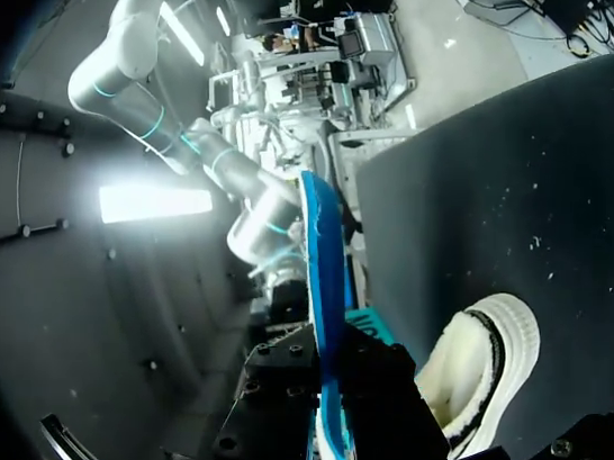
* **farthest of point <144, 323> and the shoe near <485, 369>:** point <144, 323>
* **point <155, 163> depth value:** 2.69 metres
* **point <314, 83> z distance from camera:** 3.23 metres
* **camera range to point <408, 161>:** 0.30 metres
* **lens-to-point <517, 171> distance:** 0.11 metres
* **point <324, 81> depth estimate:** 3.13 metres
